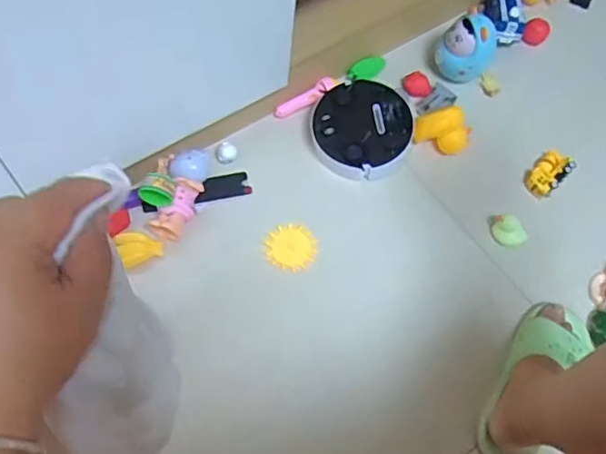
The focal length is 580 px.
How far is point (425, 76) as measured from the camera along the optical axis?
3.324 feet

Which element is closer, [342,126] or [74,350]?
[74,350]

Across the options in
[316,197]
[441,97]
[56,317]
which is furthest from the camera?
[441,97]

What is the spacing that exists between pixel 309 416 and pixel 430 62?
63.5 centimetres

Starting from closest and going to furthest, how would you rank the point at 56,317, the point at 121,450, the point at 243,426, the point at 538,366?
the point at 56,317 → the point at 121,450 → the point at 538,366 → the point at 243,426

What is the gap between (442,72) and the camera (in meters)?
1.022

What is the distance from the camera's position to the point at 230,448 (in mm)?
793

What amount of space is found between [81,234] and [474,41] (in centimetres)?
84.0

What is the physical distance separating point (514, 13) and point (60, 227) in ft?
3.245

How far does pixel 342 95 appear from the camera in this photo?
933 mm

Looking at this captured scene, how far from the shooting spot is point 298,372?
0.841 metres

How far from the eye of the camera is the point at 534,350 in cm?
76.3

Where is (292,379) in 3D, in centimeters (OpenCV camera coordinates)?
(-1.6, 22.0, 83.9)

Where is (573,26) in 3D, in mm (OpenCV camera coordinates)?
(542, -401, 1164)

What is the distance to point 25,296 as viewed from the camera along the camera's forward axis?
243mm

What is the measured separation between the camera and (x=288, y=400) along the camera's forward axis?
83.1cm

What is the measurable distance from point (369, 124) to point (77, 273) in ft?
2.304

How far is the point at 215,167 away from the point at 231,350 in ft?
0.937

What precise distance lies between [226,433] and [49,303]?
0.607 meters

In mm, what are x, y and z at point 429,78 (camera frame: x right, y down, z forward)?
(221, -261, 1019)

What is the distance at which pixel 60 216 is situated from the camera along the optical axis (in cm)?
27.1

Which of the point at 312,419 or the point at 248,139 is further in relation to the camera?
the point at 248,139

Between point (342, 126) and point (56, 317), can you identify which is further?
point (342, 126)
